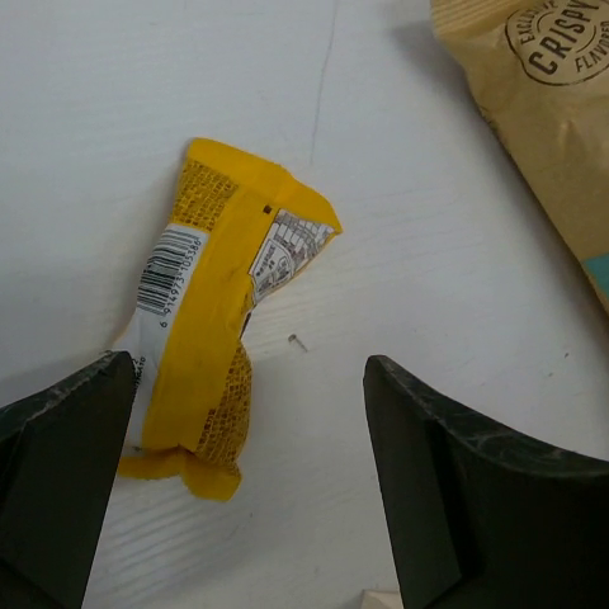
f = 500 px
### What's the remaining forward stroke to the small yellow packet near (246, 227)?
Roughly 0.043 m.

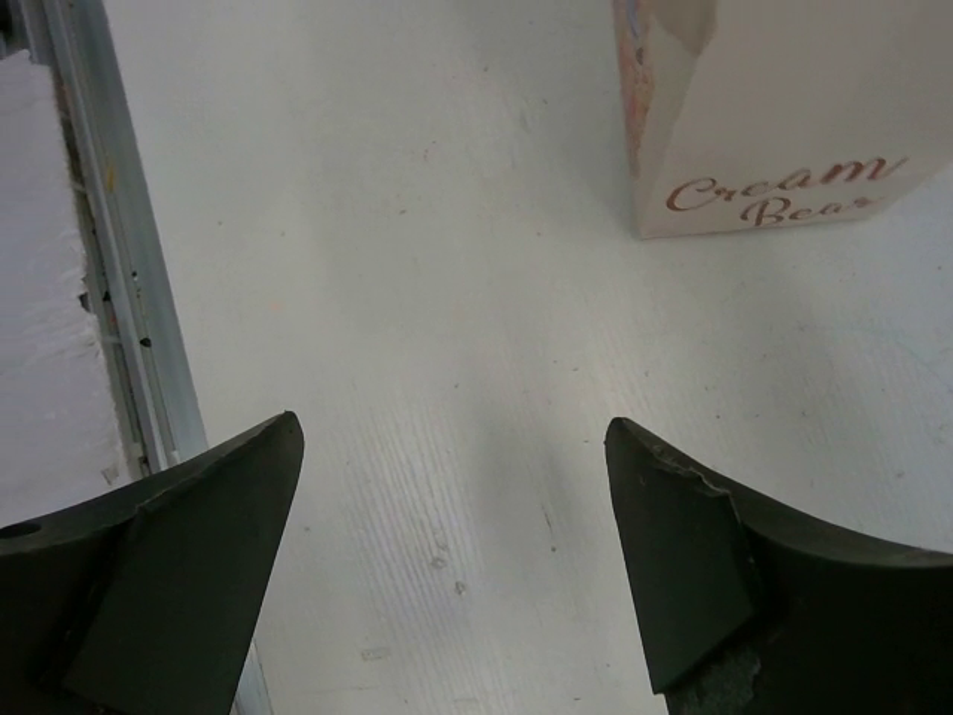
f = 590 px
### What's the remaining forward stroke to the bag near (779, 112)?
Roughly 0.093 m.

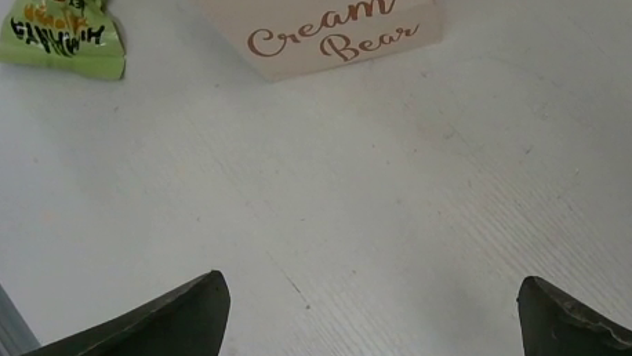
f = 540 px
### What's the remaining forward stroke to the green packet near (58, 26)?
Roughly 0.238 m.

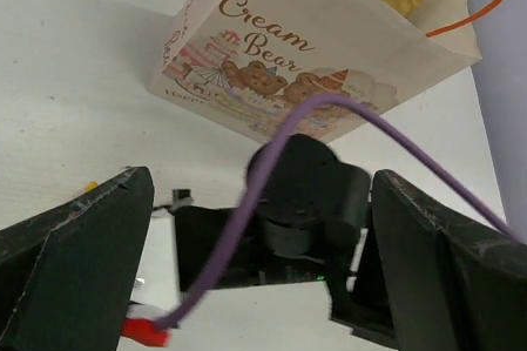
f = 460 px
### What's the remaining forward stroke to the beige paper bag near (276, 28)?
Roughly 0.225 m.

